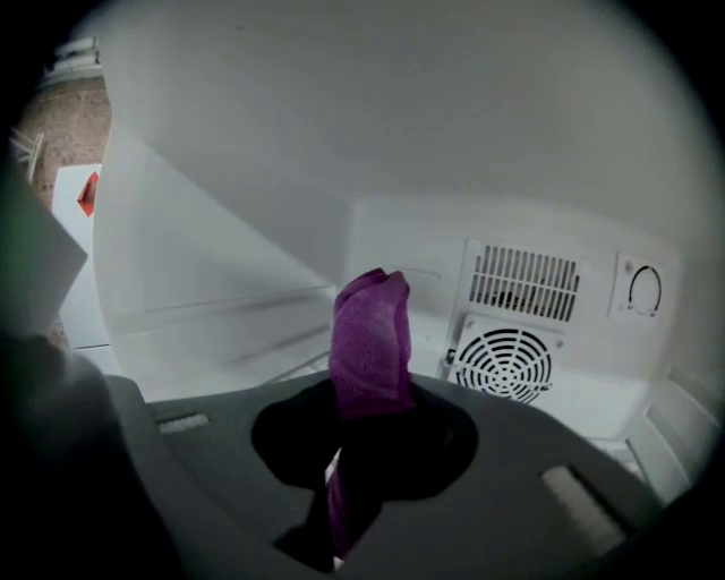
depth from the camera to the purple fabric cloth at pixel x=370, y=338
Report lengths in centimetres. Around 9 centimetres.
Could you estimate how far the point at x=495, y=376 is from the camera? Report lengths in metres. 0.10 metres.
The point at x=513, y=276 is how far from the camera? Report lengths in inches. Close to 4 inches.
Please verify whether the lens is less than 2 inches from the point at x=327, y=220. No
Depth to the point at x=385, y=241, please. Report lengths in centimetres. Close to 15 centimetres.
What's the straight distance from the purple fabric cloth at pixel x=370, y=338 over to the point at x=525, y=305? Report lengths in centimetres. I get 12 centimetres.
